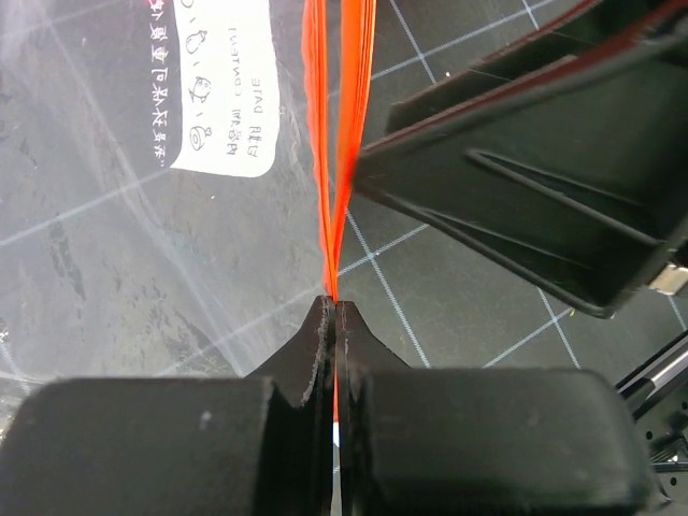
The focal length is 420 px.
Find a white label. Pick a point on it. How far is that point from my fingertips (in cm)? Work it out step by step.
Where the fingertips would meet: at (335, 312), depth ≈ 14.9 cm
White label: at (228, 63), depth ≈ 27.0 cm
Forward = object depth − fingertip depth = 27.0 − 14.9 = 12.1 cm
Right of the fingertips ≈ -7.2 cm
Down from the fingertips ≈ -14.4 cm
Straight-line distance = √(forward² + right² + down²) = √(12.1² + (-7.2)² + (-14.4)²) = 20.1 cm
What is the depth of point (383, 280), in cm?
28.3
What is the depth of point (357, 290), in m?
0.278
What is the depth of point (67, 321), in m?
0.238
